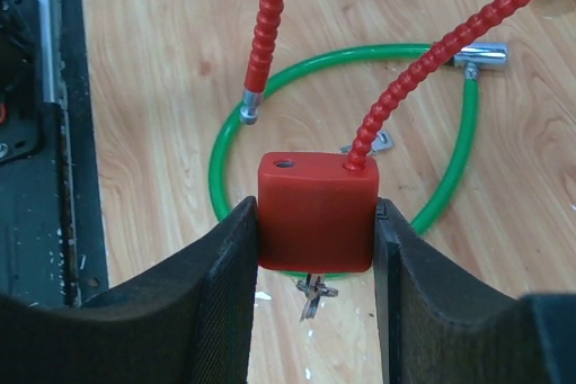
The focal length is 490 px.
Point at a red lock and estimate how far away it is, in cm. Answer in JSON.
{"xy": [315, 195], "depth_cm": 13.0}
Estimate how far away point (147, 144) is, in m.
0.428
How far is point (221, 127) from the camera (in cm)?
40.9
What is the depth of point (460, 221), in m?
0.351
